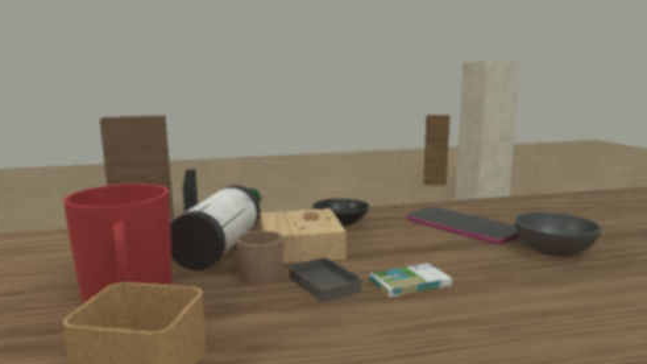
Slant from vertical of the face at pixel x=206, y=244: 0 degrees
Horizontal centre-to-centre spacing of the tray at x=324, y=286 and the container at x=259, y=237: 7.2 centimeters
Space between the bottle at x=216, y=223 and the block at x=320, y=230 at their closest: 0.6 centimeters
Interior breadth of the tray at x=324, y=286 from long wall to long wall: 4.7 centimeters
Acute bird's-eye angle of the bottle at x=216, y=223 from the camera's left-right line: 79 degrees
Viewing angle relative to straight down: 77 degrees
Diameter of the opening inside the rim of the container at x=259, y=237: 4.5 centimeters
